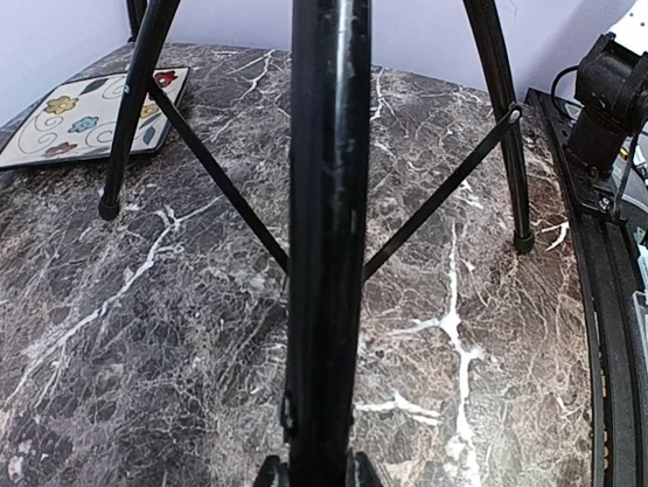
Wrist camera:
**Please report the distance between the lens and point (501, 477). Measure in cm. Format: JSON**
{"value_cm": 18.3}

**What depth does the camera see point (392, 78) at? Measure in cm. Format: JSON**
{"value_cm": 52.0}

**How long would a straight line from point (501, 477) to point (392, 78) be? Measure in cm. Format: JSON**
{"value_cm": 49.1}

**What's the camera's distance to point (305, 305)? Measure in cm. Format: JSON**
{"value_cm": 6.2}

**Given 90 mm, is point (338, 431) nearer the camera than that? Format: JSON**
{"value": true}

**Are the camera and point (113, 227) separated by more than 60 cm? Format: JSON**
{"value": false}

